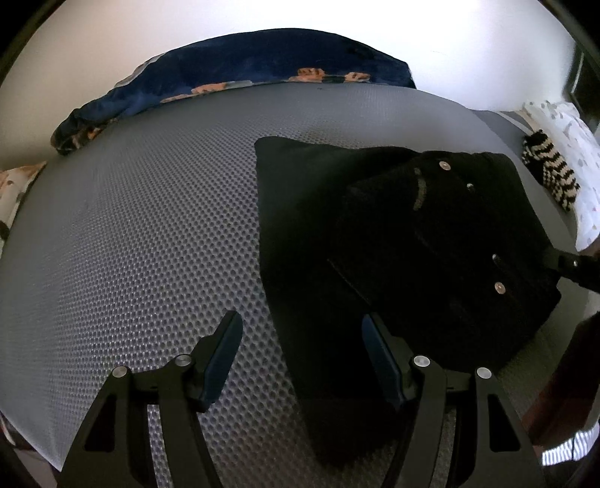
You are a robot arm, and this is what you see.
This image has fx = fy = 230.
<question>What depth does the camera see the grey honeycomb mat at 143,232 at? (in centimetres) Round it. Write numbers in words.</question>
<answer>eighteen centimetres</answer>
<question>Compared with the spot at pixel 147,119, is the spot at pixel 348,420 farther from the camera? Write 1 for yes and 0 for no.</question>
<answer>0</answer>
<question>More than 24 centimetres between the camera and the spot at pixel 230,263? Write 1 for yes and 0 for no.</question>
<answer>0</answer>
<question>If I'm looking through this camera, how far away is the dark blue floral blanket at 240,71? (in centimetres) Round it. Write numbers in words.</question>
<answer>thirty centimetres</answer>
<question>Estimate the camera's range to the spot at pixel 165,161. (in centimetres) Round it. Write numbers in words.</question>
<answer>twenty-three centimetres</answer>
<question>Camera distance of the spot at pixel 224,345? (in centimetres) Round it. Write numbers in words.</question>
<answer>nine centimetres</answer>
